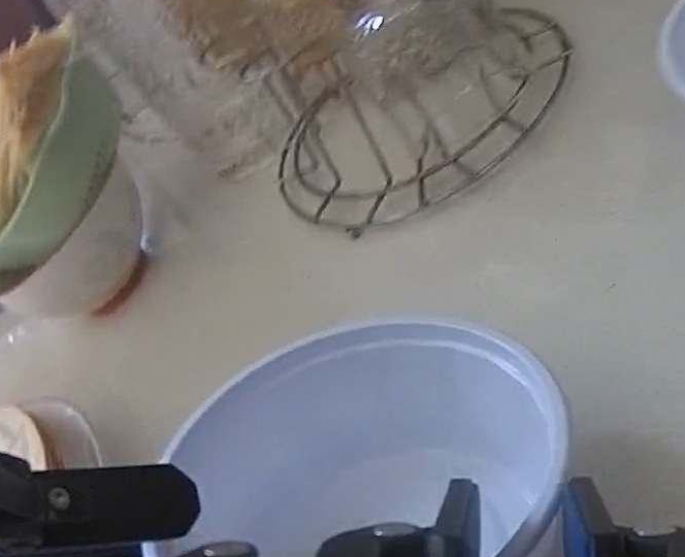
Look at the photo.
<question>The surface at (26, 36) — depth?</question>
<answer>51.5cm</answer>
<question>nearer the camera? the surface at (359, 40) or the surface at (134, 205)</question>
<answer>the surface at (359, 40)</answer>
<question>Tell me how far into the scene the surface at (12, 150) sits, measured from the camera.</question>
<answer>35.8cm</answer>
<question>Not the pixel distance, the real one: how far is the surface at (12, 150) from the surface at (26, 36)?</question>
<answer>20.7cm</answer>
<question>How far back from the lens is the surface at (229, 262)?</question>
<answer>41.0cm</answer>
